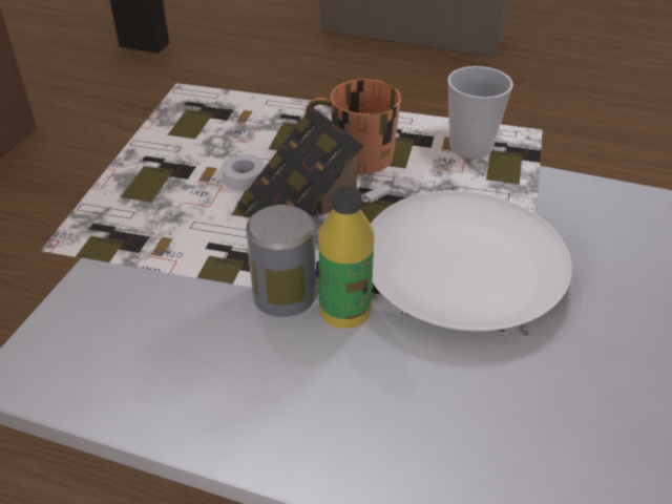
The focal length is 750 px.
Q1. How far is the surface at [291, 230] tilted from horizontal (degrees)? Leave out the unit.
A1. 0

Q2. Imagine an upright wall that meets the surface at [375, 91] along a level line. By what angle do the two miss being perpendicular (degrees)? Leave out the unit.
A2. 88

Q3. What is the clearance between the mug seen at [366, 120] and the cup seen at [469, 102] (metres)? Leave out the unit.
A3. 0.070

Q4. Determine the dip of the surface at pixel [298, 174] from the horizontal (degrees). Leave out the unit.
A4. 41

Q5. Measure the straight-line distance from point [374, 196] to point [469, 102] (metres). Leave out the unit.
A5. 0.184

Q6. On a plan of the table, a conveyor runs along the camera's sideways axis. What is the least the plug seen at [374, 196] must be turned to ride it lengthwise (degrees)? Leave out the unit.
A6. 39

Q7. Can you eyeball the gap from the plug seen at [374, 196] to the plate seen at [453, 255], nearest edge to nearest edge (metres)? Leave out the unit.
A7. 0.053

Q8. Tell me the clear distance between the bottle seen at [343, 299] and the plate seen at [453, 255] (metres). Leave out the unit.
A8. 0.005

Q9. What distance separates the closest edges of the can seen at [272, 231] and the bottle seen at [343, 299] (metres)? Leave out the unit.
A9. 0.007

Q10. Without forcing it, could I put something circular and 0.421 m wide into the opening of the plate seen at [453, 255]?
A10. Nope

